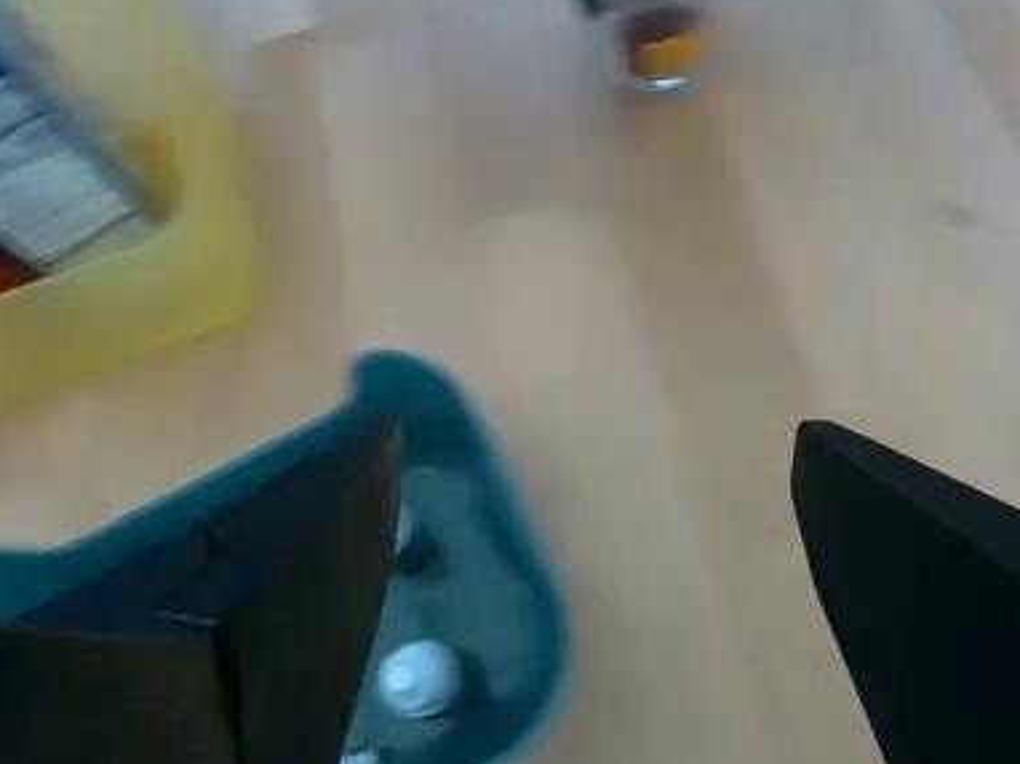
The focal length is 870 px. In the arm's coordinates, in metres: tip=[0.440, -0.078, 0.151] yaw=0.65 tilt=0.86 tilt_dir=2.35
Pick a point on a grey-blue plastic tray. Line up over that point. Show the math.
Grey-blue plastic tray: at (457, 514)
Spot straight below the gripper: (635, 633)
Gap right in the image: about -0.050 m
Gap up in the image: about 0.035 m
Image right, in the arm's axes = (cos(yaw), sin(yaw)) = (cos(0.65), sin(0.65)) = (0.796, 0.605)
Image up, in the arm's axes = (-sin(yaw), cos(yaw)) = (-0.605, 0.796)
Move = gap right * image right + gap up * image up = -0.050 * (0.796, 0.605) + 0.035 * (-0.605, 0.796) = (-0.061, -0.002) m
New position = tip + move = (0.440, -0.078) + (-0.061, -0.002) = (0.379, -0.080) m
Length of the move = sqrt((-0.061)^2 + (-0.002)^2) = 0.061 m
Lined up to begin with (within 0.02 m)? 0.061 >= 0.02, so no
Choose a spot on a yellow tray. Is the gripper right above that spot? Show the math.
Yellow tray: at (57, 324)
Spot straight below the gripper: (635, 633)
Gap right in the image: about -0.169 m
Gap up in the image: about 0.085 m
Image right, in the arm's axes = (cos(yaw), sin(yaw)) = (cos(0.65), sin(0.65)) = (0.796, 0.605)
Image up, in the arm's axes = (-sin(yaw), cos(yaw)) = (-0.605, 0.796)
Move = gap right * image right + gap up * image up = -0.169 * (0.796, 0.605) + 0.085 * (-0.605, 0.796) = (-0.186, -0.035) m
New position = tip + move = (0.440, -0.078) + (-0.186, -0.035) = (0.254, -0.113) m
Length of the move = sqrt((-0.186)^2 + (-0.035)^2) = 0.189 m
Lined up (within 0.02 m)? 0.189 >= 0.02, so no
